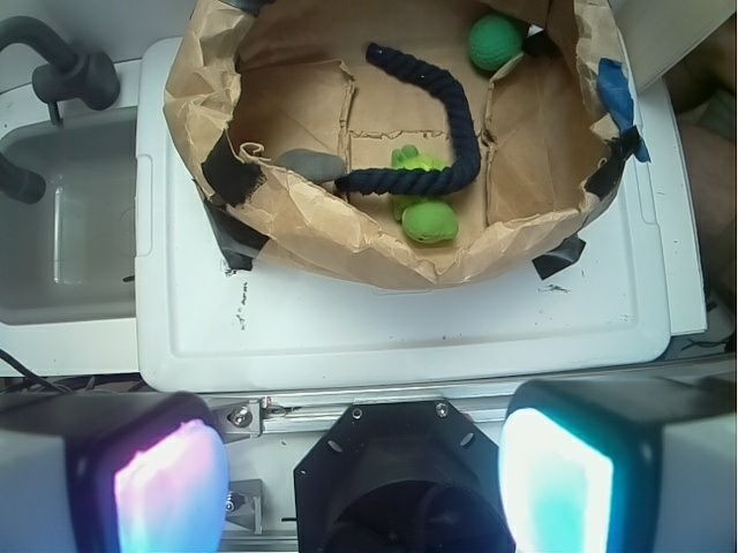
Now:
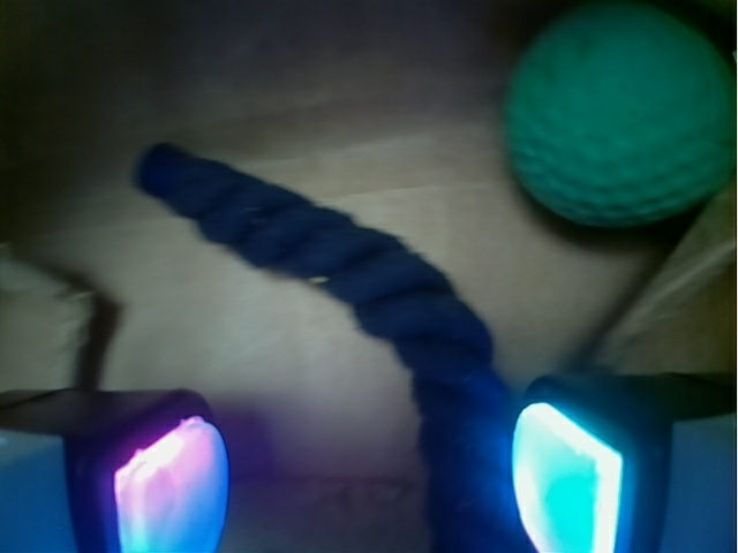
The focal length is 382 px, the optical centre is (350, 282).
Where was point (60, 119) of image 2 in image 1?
[338, 31]
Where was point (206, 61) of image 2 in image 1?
[388, 21]
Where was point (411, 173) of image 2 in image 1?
[443, 58]
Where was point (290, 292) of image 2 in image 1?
[409, 86]
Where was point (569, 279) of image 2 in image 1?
[484, 87]
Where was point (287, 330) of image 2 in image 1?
[409, 95]
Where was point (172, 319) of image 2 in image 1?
[374, 92]
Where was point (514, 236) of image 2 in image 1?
[471, 76]
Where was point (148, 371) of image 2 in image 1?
[367, 105]
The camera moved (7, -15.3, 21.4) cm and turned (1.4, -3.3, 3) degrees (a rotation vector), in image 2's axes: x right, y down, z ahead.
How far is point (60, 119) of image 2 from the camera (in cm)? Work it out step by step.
Same point in image 1: (338, 31)
Lens distortion: too large to triangulate
Estimated depth ≈ 8.9 cm
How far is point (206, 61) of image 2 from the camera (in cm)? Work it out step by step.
Same point in image 1: (388, 21)
Lens distortion: too large to triangulate
Estimated depth ≈ 8.4 cm
